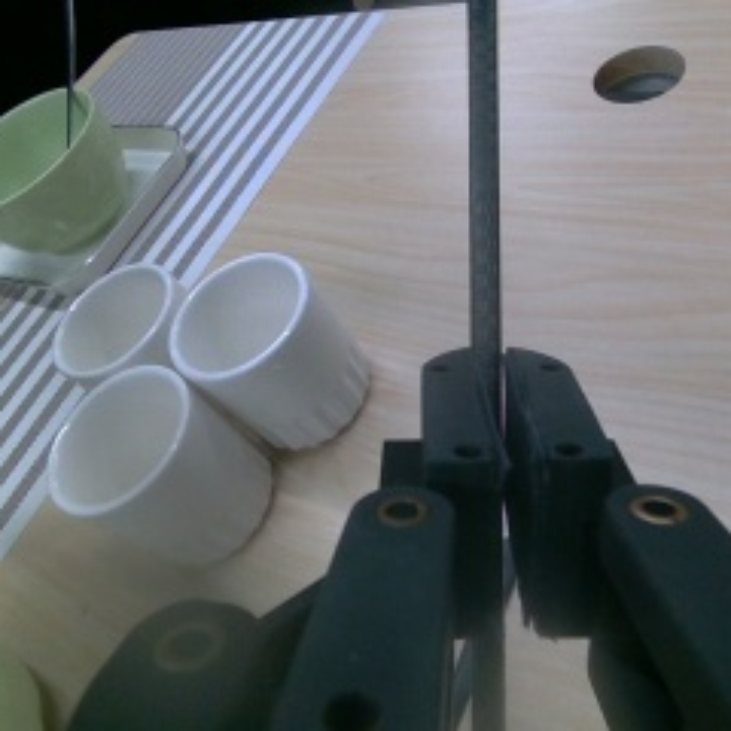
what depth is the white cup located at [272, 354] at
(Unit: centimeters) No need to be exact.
25 cm.
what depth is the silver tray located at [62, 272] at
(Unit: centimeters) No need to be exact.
45 cm.
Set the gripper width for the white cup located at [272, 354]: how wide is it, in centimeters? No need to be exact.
6 cm.
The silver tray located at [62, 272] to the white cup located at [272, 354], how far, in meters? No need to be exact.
0.29 m.
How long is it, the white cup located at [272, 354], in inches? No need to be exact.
3 in.
